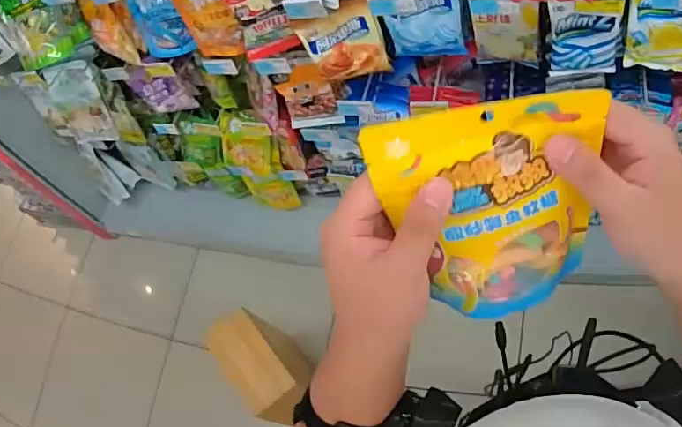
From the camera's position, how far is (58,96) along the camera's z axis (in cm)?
150.2

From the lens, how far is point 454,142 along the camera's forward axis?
0.28m

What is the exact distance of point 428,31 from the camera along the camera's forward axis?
1.00 m

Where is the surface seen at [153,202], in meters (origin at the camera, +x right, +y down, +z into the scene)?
(-0.690, -0.026, 1.918)

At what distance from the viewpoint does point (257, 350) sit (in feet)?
4.39

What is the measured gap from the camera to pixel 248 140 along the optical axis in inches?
57.32

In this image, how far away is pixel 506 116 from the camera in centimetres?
26.9

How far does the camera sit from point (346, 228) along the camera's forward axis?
0.31 meters

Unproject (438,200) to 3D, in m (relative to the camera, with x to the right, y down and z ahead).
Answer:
(0.053, -0.007, 0.295)

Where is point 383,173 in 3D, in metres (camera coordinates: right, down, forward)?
(0.023, -0.021, 0.289)

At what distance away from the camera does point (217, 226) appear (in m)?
1.81

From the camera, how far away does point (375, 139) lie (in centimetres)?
27.9
